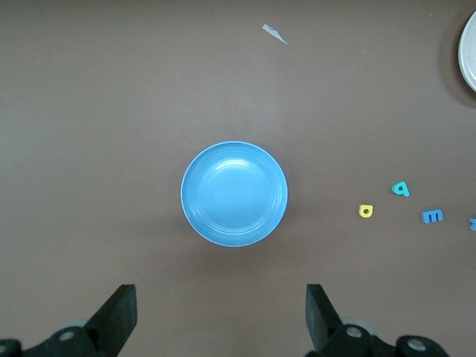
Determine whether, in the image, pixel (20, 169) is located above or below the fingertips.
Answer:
above
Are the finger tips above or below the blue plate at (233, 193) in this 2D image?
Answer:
below
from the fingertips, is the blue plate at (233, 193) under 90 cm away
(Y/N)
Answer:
Y
